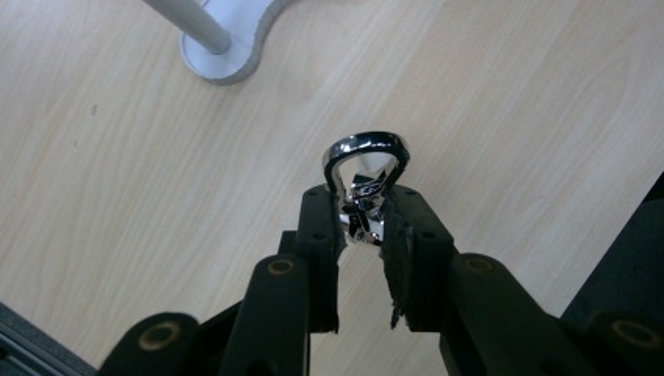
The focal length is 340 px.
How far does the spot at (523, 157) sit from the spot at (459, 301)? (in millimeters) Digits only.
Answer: 217
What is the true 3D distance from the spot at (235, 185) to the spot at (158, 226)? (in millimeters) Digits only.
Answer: 74
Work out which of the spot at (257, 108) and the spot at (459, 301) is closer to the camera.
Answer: spot at (459, 301)
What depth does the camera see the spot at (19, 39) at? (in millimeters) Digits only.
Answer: 286
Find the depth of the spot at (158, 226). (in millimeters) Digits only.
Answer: 276
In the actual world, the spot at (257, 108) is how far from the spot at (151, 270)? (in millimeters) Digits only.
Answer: 158
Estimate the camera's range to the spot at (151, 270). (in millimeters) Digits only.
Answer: 278
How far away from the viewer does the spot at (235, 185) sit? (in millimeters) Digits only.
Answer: 268
